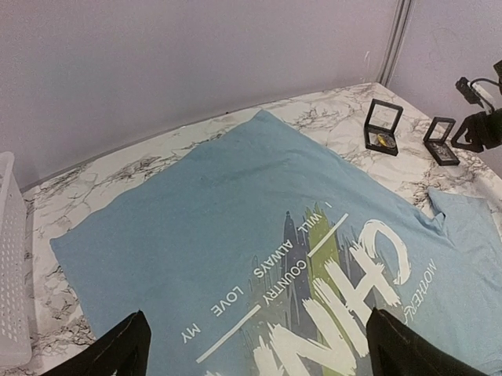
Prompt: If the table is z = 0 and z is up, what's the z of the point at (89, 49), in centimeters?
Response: 19.7

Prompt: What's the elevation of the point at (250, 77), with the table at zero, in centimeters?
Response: 6.3

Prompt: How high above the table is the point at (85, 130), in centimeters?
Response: 5.1

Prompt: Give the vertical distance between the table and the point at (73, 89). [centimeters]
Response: 13.8

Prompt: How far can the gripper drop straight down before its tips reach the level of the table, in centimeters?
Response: 20.0

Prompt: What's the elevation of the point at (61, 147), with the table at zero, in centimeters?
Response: 3.5

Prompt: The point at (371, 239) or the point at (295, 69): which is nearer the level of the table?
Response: point at (371, 239)

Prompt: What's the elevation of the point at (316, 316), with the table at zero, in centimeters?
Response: 0.0

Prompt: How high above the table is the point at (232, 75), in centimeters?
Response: 7.5

